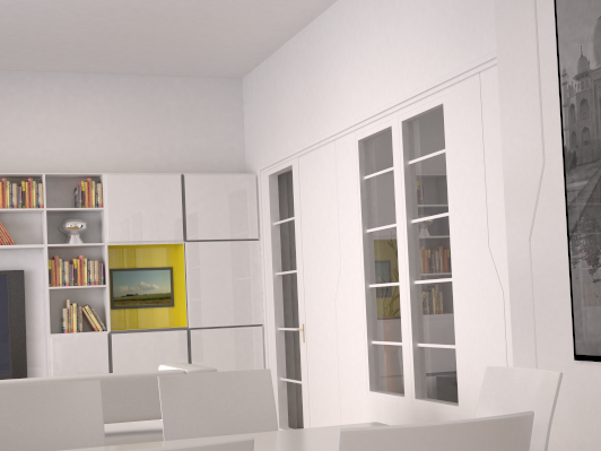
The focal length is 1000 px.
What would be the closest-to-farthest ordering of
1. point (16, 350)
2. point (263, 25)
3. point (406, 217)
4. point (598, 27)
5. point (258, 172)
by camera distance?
point (598, 27)
point (406, 217)
point (263, 25)
point (16, 350)
point (258, 172)

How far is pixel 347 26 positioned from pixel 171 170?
3020 millimetres

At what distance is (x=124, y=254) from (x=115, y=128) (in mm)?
1241

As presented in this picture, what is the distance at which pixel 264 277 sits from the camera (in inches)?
376

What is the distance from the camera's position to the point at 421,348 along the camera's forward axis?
6543 mm

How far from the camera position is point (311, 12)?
804cm

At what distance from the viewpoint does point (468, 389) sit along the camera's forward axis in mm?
5866

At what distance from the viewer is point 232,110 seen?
33.4 feet

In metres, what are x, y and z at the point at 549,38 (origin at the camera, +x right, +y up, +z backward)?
(1.18, 0.88, -4.75)

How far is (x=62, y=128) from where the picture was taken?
9623 mm

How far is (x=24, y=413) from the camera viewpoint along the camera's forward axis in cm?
383

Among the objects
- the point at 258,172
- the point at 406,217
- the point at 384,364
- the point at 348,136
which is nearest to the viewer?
the point at 406,217

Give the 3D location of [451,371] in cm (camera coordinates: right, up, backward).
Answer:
(93, -90, -616)

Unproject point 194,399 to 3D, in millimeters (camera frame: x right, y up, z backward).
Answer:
(-428, -706, -4046)

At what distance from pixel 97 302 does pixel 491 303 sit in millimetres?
4922

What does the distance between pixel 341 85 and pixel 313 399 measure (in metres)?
2.64

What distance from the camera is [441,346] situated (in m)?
6.27

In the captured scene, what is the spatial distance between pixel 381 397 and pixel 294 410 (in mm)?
2569

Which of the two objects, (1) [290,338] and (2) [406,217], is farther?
(1) [290,338]

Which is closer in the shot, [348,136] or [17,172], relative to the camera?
[348,136]

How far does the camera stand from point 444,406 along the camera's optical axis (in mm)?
6156

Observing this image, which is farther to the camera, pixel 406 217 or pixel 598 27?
pixel 406 217

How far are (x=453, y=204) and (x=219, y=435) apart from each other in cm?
254
